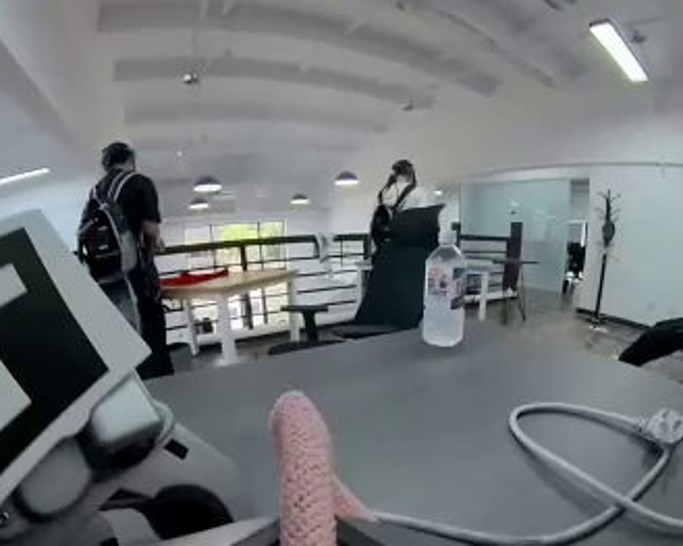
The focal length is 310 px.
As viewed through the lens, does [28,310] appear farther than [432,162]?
No

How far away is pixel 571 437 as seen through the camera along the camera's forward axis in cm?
26.1

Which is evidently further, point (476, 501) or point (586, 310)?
point (586, 310)

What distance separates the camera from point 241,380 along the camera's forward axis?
0.418m

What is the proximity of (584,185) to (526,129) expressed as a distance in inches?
50.26

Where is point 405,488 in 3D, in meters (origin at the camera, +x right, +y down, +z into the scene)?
(0.055, 0.165, 0.205)

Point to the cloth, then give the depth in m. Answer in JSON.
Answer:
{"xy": [304, 536], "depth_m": 0.062}

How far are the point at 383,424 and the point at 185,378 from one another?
0.316 meters

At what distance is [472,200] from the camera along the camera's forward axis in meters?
6.144

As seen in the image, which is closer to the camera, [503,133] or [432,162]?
[503,133]

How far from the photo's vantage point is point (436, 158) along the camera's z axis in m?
5.791

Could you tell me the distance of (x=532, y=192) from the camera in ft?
17.102

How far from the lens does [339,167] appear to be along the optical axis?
6.117m

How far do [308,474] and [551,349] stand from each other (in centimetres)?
61.2

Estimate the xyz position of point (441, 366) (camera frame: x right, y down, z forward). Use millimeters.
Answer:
(157, 139, 462)

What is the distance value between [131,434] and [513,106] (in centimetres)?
623.9

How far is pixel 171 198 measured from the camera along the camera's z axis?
5.392 metres

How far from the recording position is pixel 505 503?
18.1 cm
